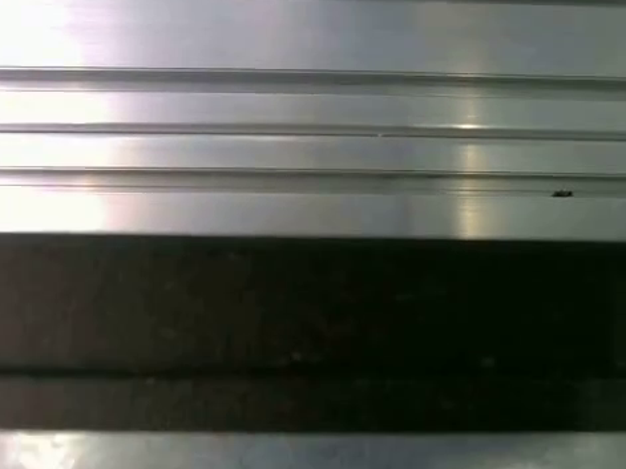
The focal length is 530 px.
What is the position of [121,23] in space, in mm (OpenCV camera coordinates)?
(-76, -84, 208)

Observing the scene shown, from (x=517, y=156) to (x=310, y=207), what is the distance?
0.087 meters

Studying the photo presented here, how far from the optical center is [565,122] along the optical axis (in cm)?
21.7

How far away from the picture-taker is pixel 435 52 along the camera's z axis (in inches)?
8.43

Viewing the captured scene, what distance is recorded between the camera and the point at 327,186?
0.216 m

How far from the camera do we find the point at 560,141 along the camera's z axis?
217 mm

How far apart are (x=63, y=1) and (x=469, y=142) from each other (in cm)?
17.2

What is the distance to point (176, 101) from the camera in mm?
209

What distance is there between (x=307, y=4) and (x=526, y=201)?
12.0cm

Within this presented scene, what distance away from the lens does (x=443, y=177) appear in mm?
219

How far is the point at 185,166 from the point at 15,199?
7.0 centimetres

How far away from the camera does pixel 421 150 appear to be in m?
0.214

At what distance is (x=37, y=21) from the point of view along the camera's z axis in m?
0.206

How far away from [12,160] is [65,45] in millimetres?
50

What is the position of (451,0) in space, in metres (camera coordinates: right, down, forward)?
(0.056, -0.094, 0.216)

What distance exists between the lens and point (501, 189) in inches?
8.70

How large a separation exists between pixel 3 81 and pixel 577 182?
23.6cm

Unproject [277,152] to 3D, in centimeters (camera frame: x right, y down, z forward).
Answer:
(-1.4, -3.3, 21.2)
